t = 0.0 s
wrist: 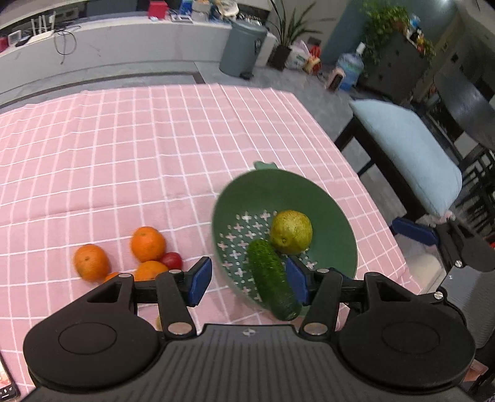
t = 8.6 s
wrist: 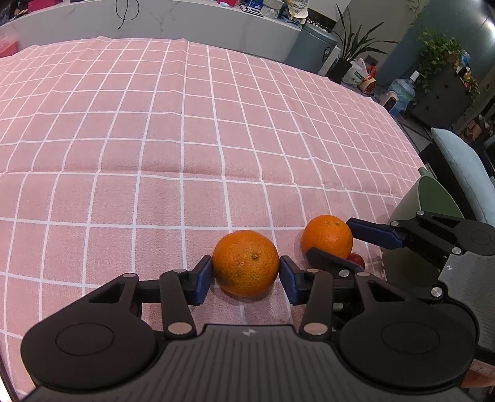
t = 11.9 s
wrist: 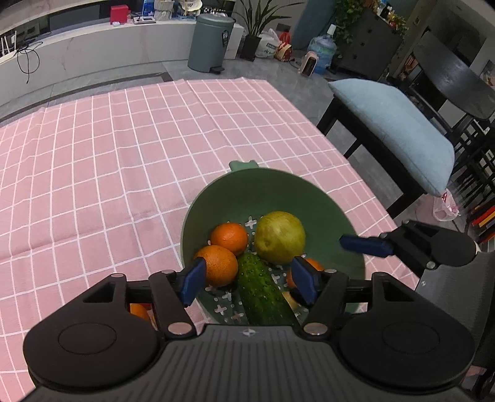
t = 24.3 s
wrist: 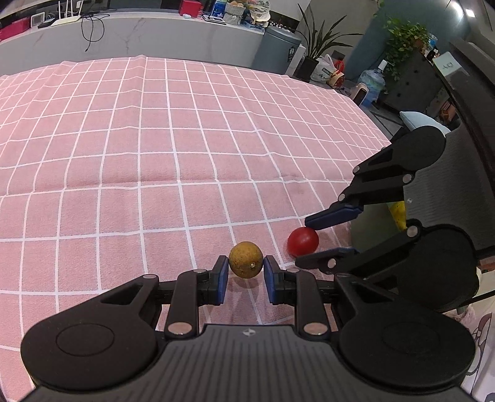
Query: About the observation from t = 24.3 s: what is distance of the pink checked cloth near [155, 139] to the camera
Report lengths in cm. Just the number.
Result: 24.3
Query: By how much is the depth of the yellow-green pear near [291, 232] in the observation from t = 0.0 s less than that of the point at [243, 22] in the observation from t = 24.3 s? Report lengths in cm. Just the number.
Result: 102.6
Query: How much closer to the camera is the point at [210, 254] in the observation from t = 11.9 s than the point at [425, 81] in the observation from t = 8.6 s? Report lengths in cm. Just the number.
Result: 144.0
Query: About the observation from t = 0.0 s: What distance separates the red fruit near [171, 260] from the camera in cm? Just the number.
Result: 26.0
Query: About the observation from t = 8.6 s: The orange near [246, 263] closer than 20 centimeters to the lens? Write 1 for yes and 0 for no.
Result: 1
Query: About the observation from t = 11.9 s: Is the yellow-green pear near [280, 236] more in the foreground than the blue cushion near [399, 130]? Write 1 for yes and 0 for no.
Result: 1
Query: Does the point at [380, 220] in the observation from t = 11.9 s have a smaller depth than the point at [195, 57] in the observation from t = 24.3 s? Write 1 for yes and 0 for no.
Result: 1
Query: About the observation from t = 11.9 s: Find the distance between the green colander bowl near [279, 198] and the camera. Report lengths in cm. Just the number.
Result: 28.8
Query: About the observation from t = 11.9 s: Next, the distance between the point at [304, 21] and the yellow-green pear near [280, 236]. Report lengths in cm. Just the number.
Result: 250.9
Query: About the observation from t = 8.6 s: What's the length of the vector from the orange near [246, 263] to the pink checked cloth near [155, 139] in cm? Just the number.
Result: 15.6
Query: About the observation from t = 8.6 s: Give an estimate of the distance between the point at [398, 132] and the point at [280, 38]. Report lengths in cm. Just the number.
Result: 127.1
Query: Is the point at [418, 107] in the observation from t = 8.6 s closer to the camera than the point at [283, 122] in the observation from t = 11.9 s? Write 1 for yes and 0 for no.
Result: 0
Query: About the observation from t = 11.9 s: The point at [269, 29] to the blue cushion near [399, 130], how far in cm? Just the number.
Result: 187.4
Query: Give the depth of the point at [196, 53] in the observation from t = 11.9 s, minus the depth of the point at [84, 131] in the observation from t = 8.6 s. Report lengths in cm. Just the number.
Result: 107.6
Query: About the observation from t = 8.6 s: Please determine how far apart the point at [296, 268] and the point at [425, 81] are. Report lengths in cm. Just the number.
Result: 280.8
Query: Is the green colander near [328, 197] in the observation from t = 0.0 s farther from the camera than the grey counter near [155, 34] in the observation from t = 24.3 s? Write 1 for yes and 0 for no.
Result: 0
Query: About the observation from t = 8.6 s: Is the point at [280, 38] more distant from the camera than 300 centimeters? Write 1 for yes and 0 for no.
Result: 0
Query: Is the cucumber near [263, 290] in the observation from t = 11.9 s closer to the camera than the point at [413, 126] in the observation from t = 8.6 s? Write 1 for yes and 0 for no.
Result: 1
